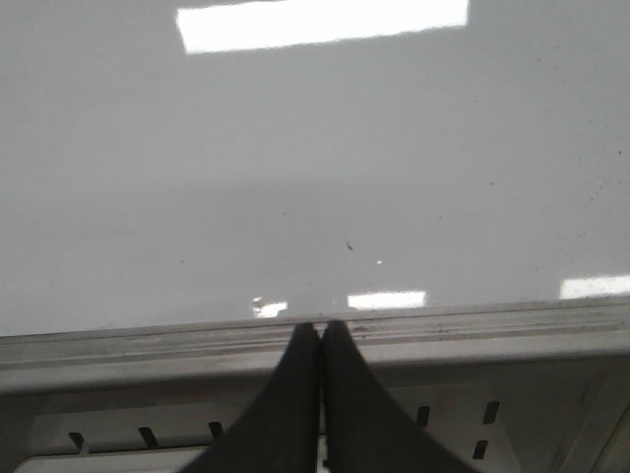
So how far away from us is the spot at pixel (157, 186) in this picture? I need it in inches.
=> 7.4 inches
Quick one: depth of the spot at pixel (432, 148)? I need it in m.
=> 0.191 meters
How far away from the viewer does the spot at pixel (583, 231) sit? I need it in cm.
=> 18.7 centimeters
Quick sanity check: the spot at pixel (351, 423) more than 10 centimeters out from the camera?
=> no
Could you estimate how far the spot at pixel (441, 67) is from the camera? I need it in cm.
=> 19.5 centimeters
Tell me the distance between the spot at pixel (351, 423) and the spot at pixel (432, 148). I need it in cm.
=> 14.0 centimeters
